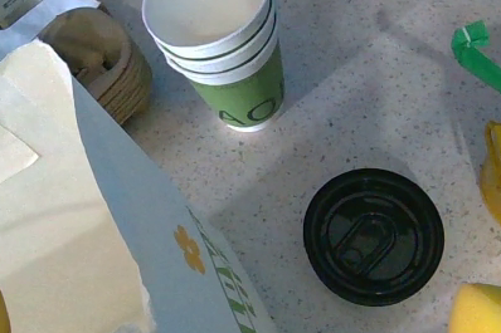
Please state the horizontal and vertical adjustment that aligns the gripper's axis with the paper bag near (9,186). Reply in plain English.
Aligning the claw with the paper bag near (9,186) in the gripper frame takes 9.6 centimeters left and 4.8 centimeters down.
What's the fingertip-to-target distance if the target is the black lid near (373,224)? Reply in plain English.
The gap between the jaw tips and the black lid near (373,224) is about 27.1 centimeters.
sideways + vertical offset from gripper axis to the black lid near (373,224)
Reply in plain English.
The in-plane displacement from the gripper axis to the black lid near (373,224) amounts to 10.4 centimeters right and 13.8 centimeters down.
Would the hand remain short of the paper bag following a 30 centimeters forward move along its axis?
no
